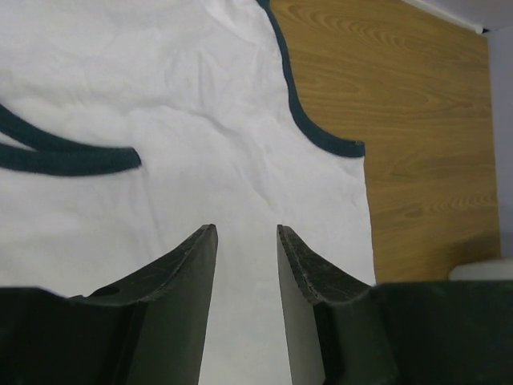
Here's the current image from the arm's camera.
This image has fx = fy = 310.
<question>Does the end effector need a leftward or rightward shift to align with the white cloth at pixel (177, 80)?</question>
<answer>left</answer>
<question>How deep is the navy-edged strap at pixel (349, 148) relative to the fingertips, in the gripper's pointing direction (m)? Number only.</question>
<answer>0.200</answer>
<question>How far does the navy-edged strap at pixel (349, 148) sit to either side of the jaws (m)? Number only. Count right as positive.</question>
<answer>0.116</answer>
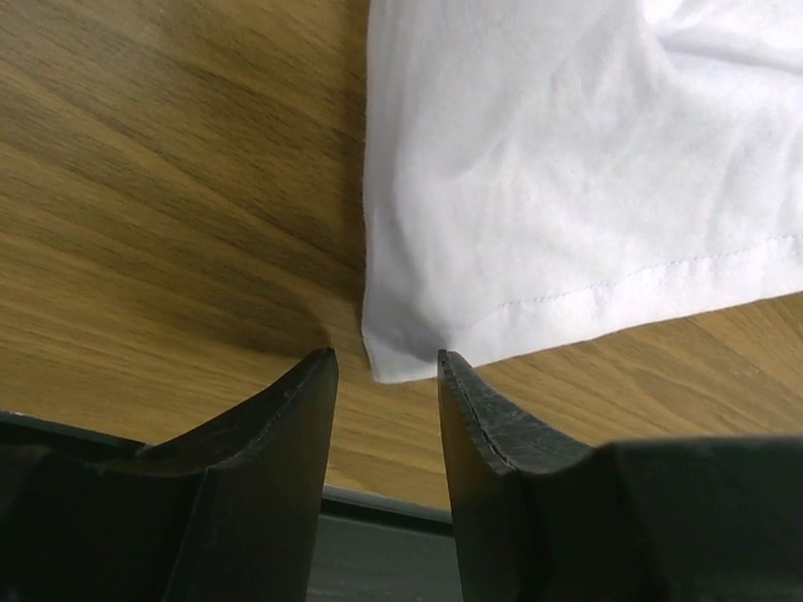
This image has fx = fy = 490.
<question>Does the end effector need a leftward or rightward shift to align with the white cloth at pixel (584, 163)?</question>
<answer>right</answer>
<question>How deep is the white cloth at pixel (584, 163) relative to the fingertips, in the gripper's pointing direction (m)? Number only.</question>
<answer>0.026</answer>
